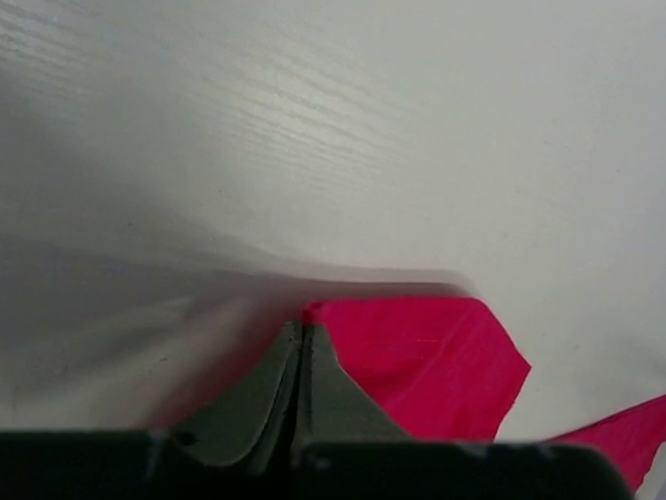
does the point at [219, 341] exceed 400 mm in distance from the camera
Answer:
no
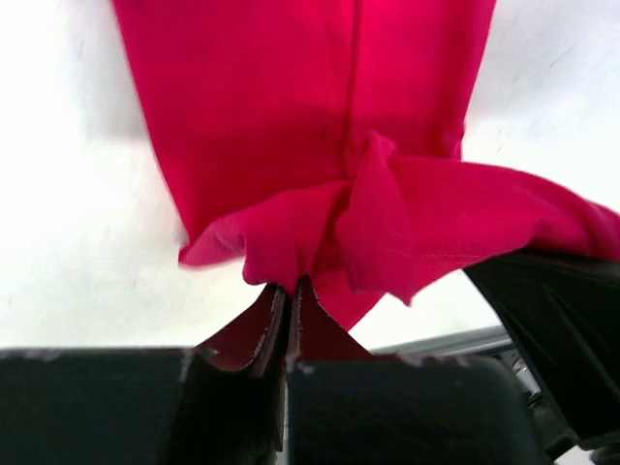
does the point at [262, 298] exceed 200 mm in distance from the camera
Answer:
no
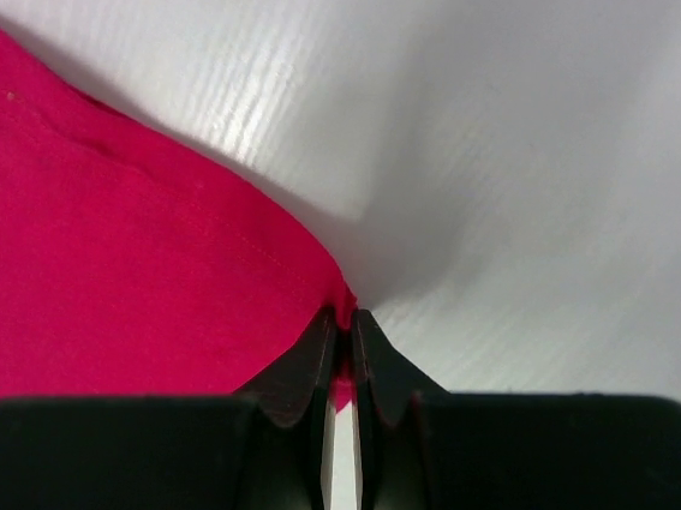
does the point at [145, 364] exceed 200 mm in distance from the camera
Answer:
no
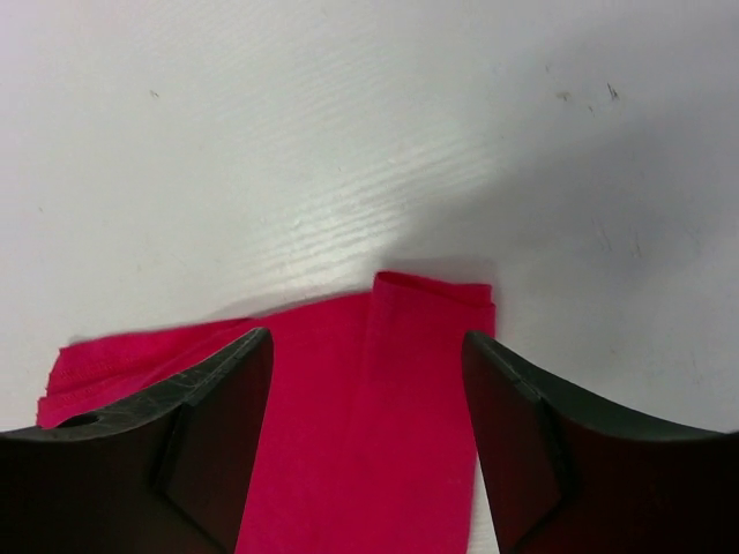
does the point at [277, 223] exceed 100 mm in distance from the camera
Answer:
yes
